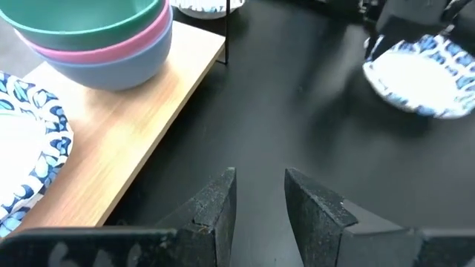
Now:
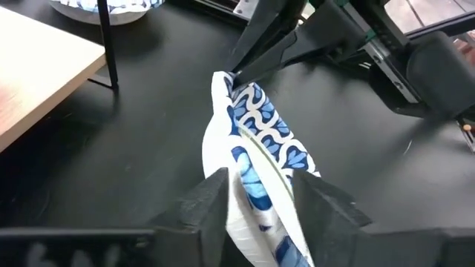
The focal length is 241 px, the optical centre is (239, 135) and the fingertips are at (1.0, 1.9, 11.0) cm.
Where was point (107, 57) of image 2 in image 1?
[225, 43]
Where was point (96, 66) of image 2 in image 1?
[221, 50]
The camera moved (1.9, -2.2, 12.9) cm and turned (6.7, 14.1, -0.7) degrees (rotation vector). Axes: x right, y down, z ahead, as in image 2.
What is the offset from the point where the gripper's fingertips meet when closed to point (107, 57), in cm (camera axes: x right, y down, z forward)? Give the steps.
Match in image 1: (225, 43)
Lens distortion: small
Corrected for the turn = (225, 43) rotated by (-6.7, -14.1, 0.7) degrees = (166, 70)
Disparity in x = 166 - 107 = 59 px
Pixels from centre = 166 - 239 = -73 px
Depth = (focal length × move right - pixels from centre × move ahead) / disparity = (241 × 1.9 - (-73) × 12.9) / 59 = (457.9 - (-941.7)) / 59 = 1399.6 / 59 = 23.7 cm
Right of the camera ≈ -13.1 cm
Down from the camera ≈ -7.8 cm
Offset = (right, down, depth) - fingertips = (-13.1, -7.8, 23.7) - (1.0, 1.9, 11.0) = (-14.1, -9.7, 12.7) cm
Is that point where the fingertips would close? no
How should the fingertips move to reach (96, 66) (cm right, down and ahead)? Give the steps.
Match in image 1: (221, 50)
Lens distortion: small
Corrected for the turn = (221, 50) rotated by (-6.7, -14.1, 0.7) degrees = (162, 77)
Disparity in x = 162 - 96 = 66 px
Pixels from centre = 162 - 239 = -77 px
Depth = (focal length × move right - pixels from centre × move ahead) / disparity = (241 × 1.9 - (-77) × 12.9) / 66 = (457.9 - (-993.3)) / 66 = 1451.2 / 66 = 22.0 cm
Right of the camera ≈ -13.2 cm
Down from the camera ≈ -6.4 cm
Offset = (right, down, depth) - fingertips = (-13.2, -6.4, 22.0) - (1.0, 1.9, 11.0) = (-14.2, -8.3, 11.0) cm
Is that point where the fingertips would close? no
